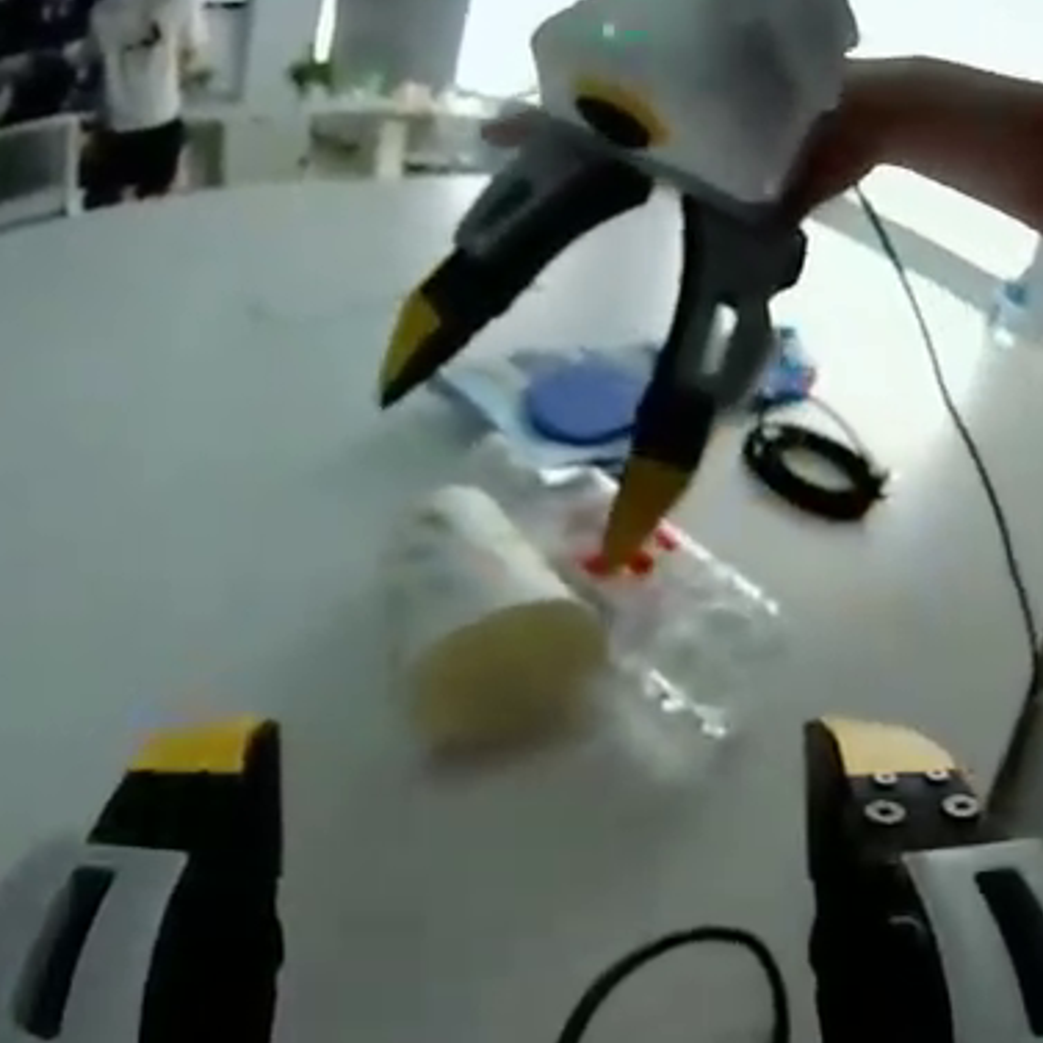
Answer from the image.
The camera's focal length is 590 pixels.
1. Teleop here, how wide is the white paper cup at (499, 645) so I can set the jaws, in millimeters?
Close to 59 mm.
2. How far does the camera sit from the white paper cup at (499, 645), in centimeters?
The depth is 17.9 cm.
